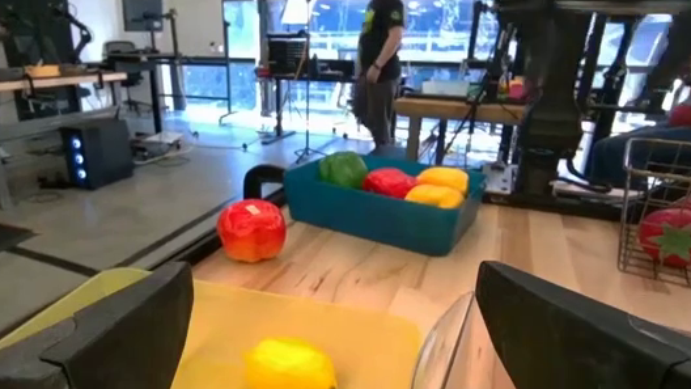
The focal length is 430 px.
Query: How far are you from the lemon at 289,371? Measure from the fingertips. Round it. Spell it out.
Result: Nineteen centimetres
